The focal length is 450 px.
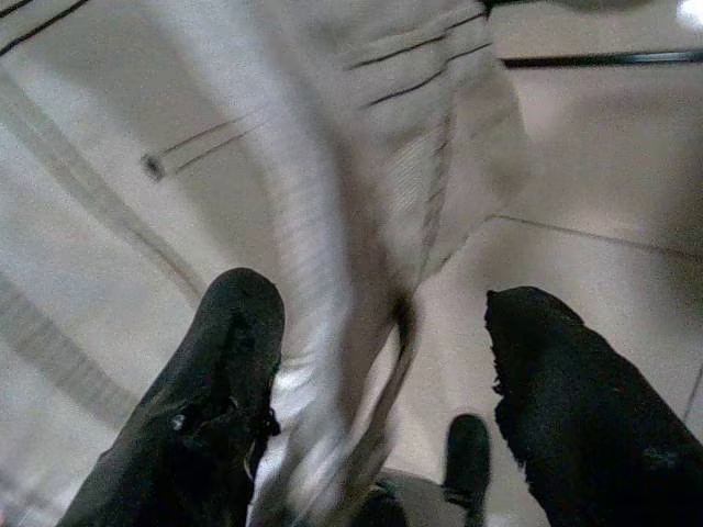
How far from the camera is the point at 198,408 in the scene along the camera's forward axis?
6.0 centimetres

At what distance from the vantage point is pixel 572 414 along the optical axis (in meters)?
0.066

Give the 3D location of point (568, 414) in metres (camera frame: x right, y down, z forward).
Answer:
(0.033, 0.024, 0.066)

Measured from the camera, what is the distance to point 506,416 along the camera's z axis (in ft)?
0.270

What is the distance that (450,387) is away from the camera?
656mm

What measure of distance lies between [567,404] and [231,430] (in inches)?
2.00

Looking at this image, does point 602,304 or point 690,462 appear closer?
point 690,462

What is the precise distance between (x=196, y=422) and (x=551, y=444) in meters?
0.054

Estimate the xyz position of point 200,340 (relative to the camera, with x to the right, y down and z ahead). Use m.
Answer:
(-0.024, 0.013, 0.071)

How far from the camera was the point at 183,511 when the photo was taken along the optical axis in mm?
56

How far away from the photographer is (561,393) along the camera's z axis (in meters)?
0.069

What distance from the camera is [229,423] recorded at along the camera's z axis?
0.209 feet

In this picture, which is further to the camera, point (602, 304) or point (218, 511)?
point (602, 304)

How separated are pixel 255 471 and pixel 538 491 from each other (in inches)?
1.86

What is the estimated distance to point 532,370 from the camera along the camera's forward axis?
76 mm

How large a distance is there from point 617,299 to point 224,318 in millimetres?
654

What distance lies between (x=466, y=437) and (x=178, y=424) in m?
0.618

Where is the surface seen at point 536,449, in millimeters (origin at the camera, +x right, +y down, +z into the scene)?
(31, 32, 72)

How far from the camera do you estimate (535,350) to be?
7.7 centimetres

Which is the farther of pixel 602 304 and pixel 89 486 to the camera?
pixel 602 304
